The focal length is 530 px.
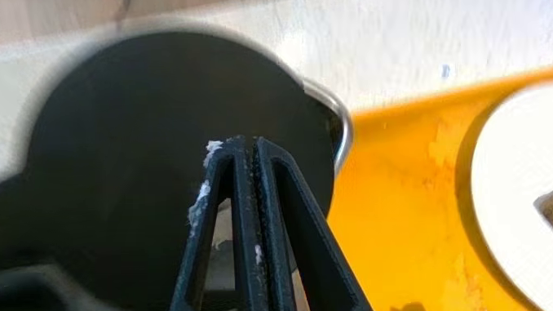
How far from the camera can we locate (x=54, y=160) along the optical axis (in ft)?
0.567

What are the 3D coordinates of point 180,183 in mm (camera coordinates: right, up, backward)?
(-33, -10, -180)

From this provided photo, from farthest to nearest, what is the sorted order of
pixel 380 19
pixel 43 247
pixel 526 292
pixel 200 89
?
pixel 380 19, pixel 526 292, pixel 200 89, pixel 43 247

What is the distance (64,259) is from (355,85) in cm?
31.2

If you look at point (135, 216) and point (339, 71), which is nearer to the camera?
point (135, 216)

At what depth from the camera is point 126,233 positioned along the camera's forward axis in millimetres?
171

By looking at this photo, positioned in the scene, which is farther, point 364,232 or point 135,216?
point 364,232

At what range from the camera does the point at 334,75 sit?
1.421ft

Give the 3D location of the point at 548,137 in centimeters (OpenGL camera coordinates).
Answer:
(20.3, 1.3, -43.3)

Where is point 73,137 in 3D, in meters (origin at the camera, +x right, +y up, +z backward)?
(-0.071, 0.006, -0.178)

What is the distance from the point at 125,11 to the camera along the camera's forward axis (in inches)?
55.05

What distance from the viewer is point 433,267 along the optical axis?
1.280ft

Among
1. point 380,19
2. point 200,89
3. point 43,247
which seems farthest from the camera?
point 380,19

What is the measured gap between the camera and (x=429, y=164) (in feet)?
1.371

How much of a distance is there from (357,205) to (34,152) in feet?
0.867

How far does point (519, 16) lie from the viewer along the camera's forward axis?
498 millimetres

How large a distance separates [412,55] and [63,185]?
35.1cm

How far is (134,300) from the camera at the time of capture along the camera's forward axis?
0.166 meters

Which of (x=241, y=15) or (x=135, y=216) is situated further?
(x=241, y=15)

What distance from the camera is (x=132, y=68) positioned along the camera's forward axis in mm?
192

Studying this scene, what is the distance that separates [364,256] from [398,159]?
81mm

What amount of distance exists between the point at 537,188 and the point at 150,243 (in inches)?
13.25
